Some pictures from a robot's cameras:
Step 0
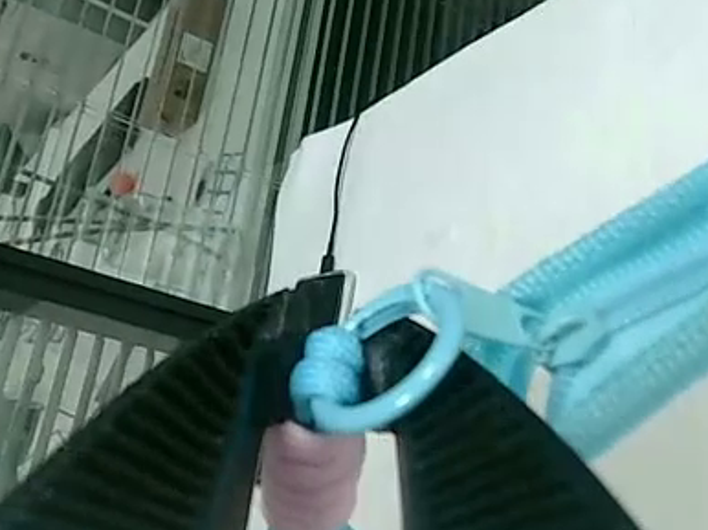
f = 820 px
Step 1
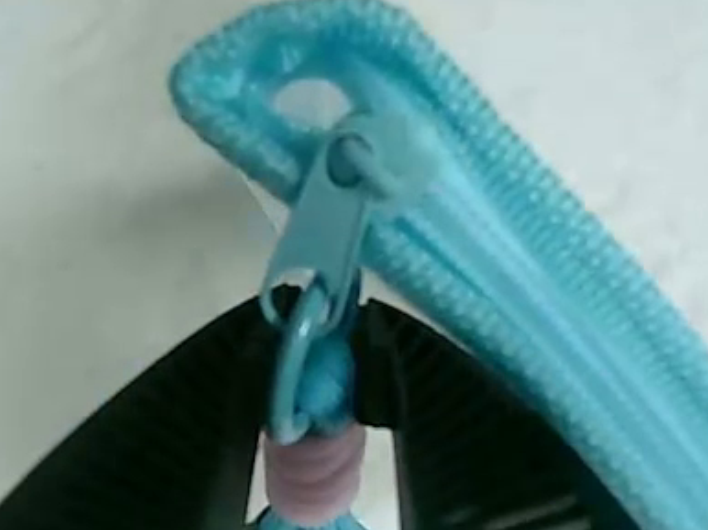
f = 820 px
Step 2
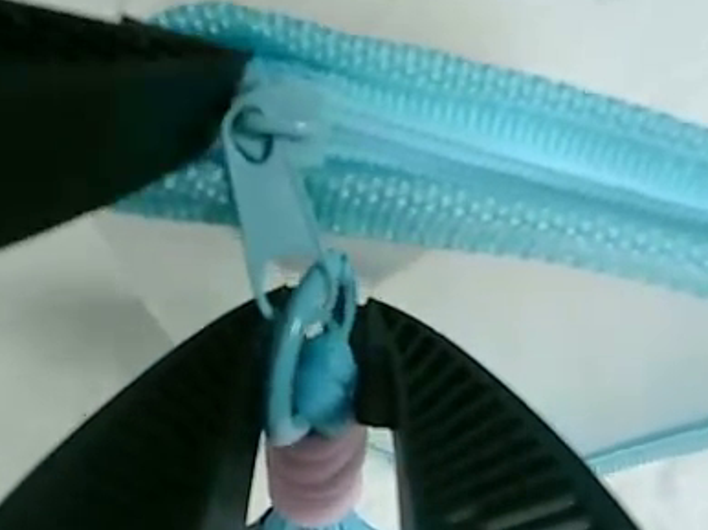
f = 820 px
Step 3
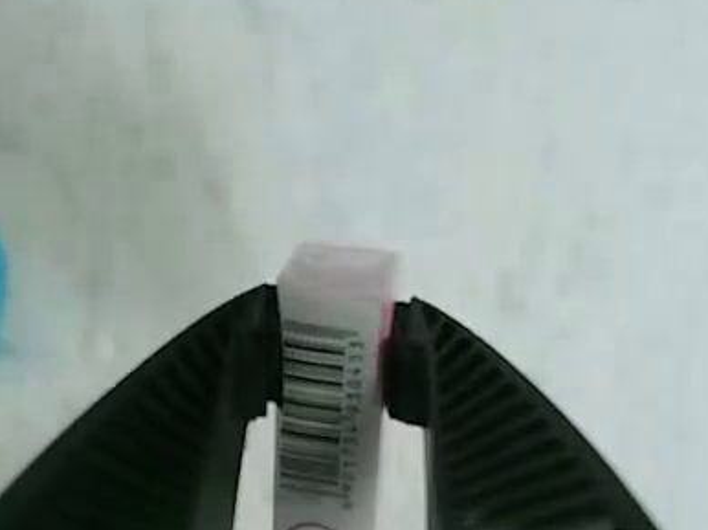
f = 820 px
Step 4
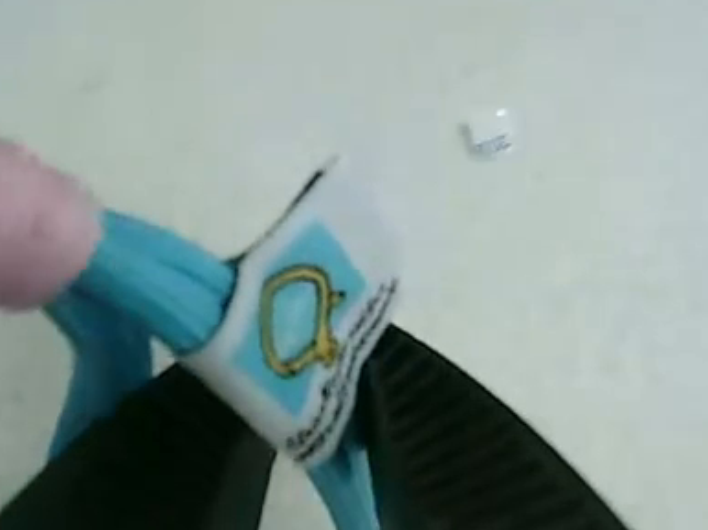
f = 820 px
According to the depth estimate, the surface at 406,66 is 24.9 centimetres from the camera.
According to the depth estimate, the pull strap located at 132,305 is 9.1 centimetres from the camera.
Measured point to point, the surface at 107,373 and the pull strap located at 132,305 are 2.4 centimetres apart.
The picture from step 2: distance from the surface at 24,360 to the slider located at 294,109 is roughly 17.7 centimetres
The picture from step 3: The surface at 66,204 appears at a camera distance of 22.2 centimetres.
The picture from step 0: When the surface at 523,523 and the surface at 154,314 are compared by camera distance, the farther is the surface at 154,314.
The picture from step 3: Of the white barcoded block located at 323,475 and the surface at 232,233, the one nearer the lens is the white barcoded block located at 323,475.
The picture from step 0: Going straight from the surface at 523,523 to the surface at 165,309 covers 68.7 centimetres.
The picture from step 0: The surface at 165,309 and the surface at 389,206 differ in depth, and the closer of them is the surface at 389,206.
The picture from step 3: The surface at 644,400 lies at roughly 22.5 centimetres from the camera.
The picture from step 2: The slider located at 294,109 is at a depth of 13.9 centimetres.
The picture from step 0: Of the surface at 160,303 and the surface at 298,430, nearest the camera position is the surface at 298,430.
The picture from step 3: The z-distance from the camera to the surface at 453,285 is 22.3 centimetres.
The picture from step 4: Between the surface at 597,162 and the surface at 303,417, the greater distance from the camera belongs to the surface at 597,162.
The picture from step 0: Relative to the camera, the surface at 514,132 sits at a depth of 53.1 centimetres.
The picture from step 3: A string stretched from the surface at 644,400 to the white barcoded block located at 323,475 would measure 12.1 centimetres.
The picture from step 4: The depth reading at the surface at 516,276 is 21.0 centimetres.
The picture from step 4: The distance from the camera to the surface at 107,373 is 11.1 centimetres.
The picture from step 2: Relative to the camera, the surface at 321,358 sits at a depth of 12.8 centimetres.
